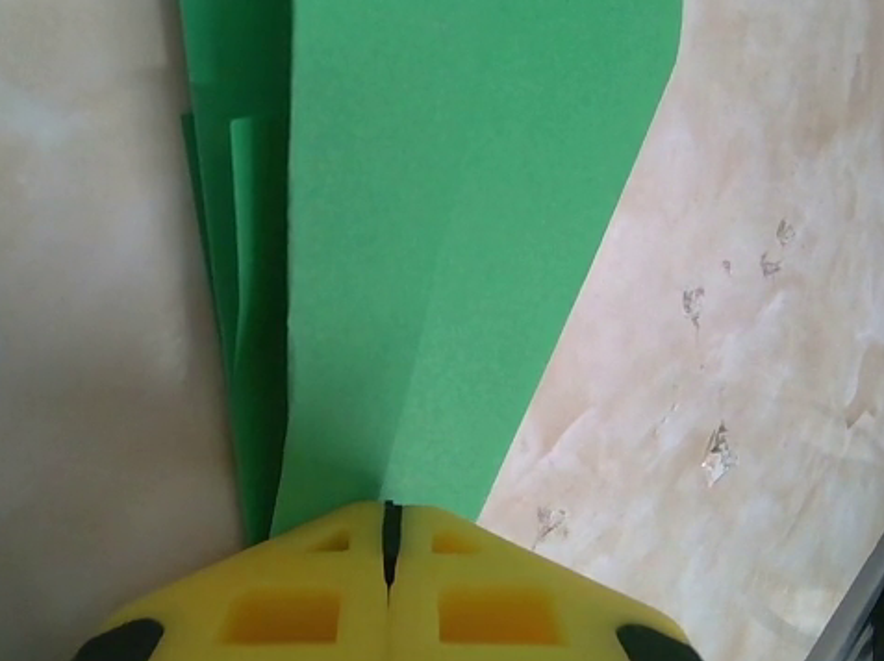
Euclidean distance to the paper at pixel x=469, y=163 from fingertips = 5.0 cm
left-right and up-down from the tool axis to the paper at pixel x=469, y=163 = 1.0 cm to the right / 4.4 cm up
